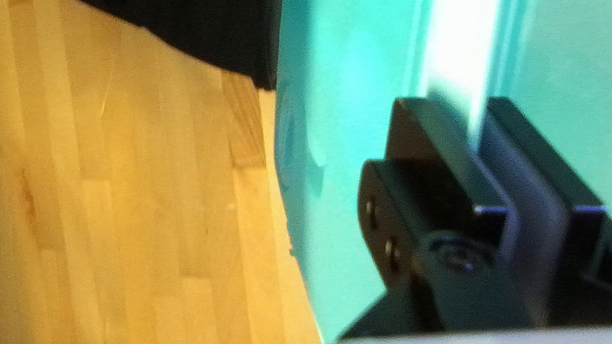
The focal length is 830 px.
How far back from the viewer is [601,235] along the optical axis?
131 millimetres

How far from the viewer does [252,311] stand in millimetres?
624

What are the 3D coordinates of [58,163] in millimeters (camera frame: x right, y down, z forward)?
(-206, -6, 667)

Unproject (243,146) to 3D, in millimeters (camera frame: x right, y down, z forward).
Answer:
(-45, -18, 596)

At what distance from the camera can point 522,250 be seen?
138 millimetres

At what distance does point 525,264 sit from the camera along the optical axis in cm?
13.8

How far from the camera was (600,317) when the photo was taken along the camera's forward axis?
0.420ft

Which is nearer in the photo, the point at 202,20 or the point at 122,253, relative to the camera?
the point at 202,20

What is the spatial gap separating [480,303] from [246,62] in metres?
0.357

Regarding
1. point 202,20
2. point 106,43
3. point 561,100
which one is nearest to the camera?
point 561,100

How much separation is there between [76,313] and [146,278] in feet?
0.279

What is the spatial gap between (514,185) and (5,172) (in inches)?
24.56

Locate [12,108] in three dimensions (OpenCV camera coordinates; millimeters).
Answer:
(-251, -53, 675)

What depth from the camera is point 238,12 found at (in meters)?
0.453

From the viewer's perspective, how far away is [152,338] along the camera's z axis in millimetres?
666

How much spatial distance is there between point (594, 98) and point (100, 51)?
489 millimetres

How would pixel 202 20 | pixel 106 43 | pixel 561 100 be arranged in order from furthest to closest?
pixel 106 43, pixel 202 20, pixel 561 100

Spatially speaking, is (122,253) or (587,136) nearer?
(587,136)

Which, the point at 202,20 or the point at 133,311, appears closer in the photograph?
the point at 202,20

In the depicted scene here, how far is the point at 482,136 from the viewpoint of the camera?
0.152 meters

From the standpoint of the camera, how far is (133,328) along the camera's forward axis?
2.204ft

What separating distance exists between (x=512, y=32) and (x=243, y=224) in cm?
46.6
